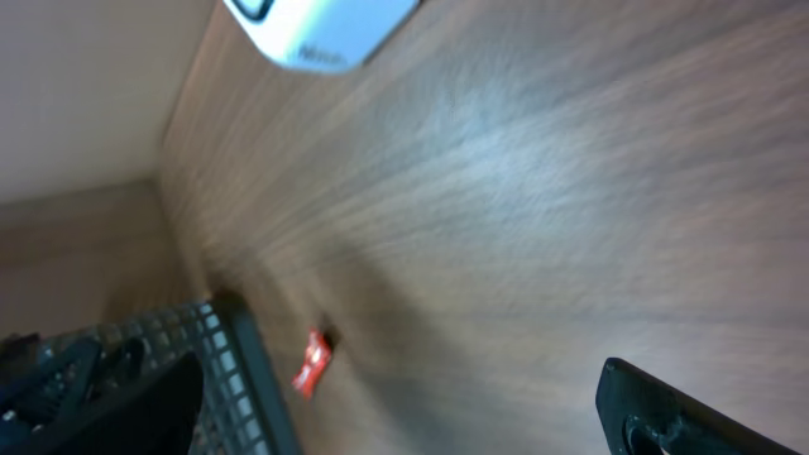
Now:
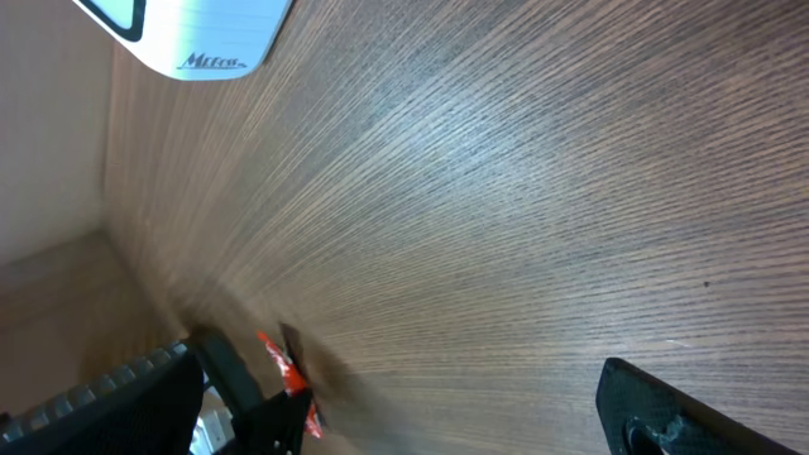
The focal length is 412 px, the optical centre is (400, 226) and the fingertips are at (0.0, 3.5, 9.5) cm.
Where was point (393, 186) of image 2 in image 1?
[468, 207]
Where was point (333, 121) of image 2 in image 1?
[421, 132]
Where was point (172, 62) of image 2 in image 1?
[284, 51]
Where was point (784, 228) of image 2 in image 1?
out of view
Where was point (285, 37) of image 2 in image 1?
[393, 44]
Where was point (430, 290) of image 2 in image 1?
[479, 312]
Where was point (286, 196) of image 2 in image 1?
[352, 190]
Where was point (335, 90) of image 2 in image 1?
[432, 103]
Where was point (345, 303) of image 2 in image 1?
[387, 305]
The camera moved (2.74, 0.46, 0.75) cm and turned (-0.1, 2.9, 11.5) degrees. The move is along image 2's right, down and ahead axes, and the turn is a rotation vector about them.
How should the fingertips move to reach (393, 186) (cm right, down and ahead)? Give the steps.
Same point in image 1: (468, 207)
Lens distortion: small
Corrected for the turn = (468, 207) rotated by (0.1, -2.9, -11.5) degrees = (442, 195)
Disparity in x = 442 - 393 = 49 px
Pixels from centre = 442 - 400 = 42 px
Depth = (focal length * move right - pixels from centre * move ahead) / disparity = (412 * 2.74 - 42 * 0.75) / 49 = (1128.88 - 31.5) / 49 = 1097.38 / 49 = 22.4 cm
Right of the camera = (x - centre x) * depth / focal length = (393 - 400) * 22.4 / 412 = -0.4 cm
Down from the camera = (y - centre y) * depth / focal length = (186 - 226) * 22.4 / 412 = -2.2 cm
From the fingertips = (right, down, depth) - fingertips = (-0.4, -2.2, 22.4) - (0.0, 3.5, 9.5) = (-0.4, -5.7, 12.9) cm
Is that point where the fingertips would close? no
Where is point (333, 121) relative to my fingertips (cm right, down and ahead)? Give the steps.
Same point in image 1: (421, 132)
Lens distortion: small
Corrected for the turn = (421, 132) rotated by (0.1, -2.9, -11.5) degrees = (381, 131)
Disparity in x = 381 - 333 = 48 px
Pixels from centre = 381 - 400 = -19 px
Depth = (focal length * move right - pixels from centre * move ahead) / disparity = (412 * 2.74 - (-19) * 0.75) / 48 = (1128.88 - (-14.25)) / 48 = 1143.13 / 48 = 23.8 cm
Right of the camera = (x - centre x) * depth / focal length = (333 - 400) * 23.8 / 412 = -3.9 cm
Down from the camera = (y - centre y) * depth / focal length = (121 - 226) * 23.8 / 412 = -6.1 cm
From the fingertips = (right, down, depth) - fingertips = (-3.9, -6.1, 23.8) - (0.0, 3.5, 9.5) = (-3.9, -9.6, 14.3) cm
Is that point where the fingertips would close? no
